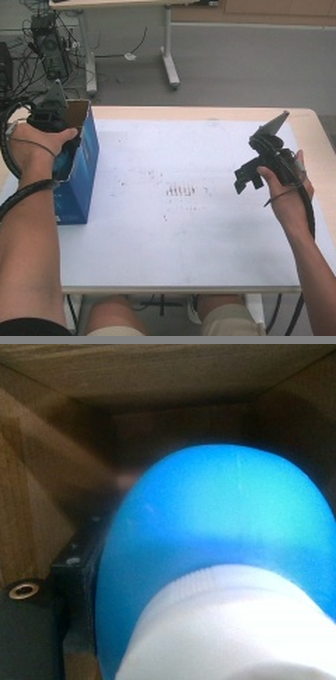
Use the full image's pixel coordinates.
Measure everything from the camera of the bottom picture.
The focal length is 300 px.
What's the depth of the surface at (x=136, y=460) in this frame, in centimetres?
I'd say 22.1 centimetres.

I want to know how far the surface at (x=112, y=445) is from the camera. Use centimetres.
20.6 centimetres, roughly.

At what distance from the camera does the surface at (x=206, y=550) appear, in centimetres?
Close to 6.5 centimetres.

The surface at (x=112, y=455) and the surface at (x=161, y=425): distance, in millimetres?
41 millimetres

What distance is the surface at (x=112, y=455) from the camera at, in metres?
About 0.208 metres from the camera.

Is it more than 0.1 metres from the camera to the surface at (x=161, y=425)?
Yes.

